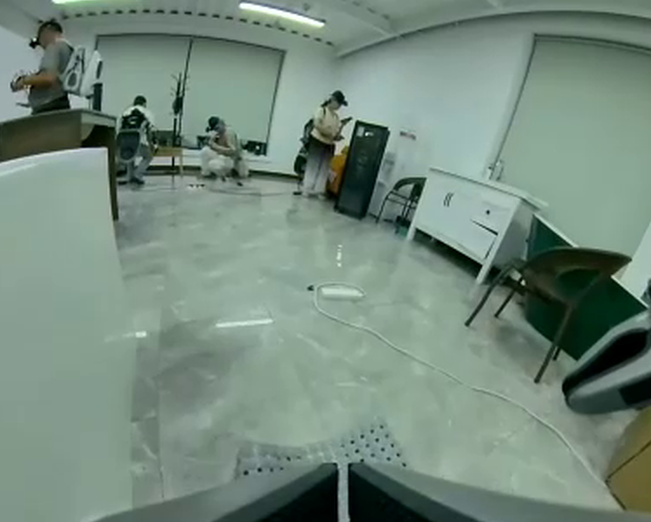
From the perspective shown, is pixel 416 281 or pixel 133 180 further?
pixel 133 180

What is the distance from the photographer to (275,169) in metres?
5.563

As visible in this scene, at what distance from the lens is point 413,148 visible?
3.127 meters

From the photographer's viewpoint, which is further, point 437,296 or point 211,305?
point 437,296

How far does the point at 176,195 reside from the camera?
9.073 ft

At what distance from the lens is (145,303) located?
909mm

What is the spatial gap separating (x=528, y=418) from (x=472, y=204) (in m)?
1.778

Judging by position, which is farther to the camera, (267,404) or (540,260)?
(540,260)

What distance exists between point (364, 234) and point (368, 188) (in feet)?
2.383

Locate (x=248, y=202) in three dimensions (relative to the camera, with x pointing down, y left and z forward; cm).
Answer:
(-64.5, 82.7, 284.1)

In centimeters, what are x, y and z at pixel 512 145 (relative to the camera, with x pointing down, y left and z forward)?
(-123.9, -179.5, 226.1)

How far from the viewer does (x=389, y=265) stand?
181.6 centimetres

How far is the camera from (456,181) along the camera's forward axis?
2183 millimetres

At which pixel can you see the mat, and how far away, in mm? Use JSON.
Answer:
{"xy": [369, 448], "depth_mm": 497}

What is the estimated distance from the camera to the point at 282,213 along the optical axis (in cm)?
265.3

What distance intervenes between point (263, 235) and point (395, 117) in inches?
112.70

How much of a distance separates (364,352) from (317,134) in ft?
10.823

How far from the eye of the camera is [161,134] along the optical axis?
458.0 centimetres
